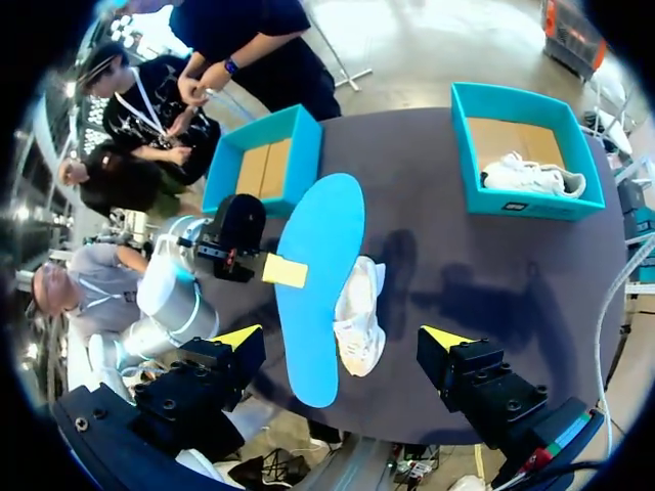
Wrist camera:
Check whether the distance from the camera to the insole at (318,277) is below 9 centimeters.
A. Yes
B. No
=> B.
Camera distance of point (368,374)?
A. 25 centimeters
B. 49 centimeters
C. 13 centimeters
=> B.
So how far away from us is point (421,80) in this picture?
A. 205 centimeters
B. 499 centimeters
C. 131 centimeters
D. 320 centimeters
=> C.
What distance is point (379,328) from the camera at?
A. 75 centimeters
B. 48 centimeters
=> B.
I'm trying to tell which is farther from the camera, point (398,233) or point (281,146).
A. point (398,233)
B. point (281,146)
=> B.
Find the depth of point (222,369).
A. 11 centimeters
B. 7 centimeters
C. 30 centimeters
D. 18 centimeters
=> B.
